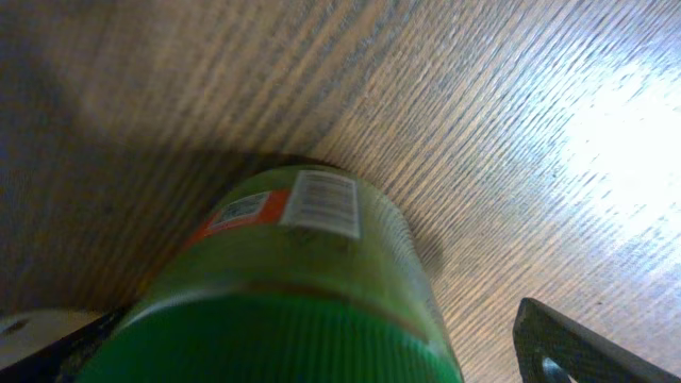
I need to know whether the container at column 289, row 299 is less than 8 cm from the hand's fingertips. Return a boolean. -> True
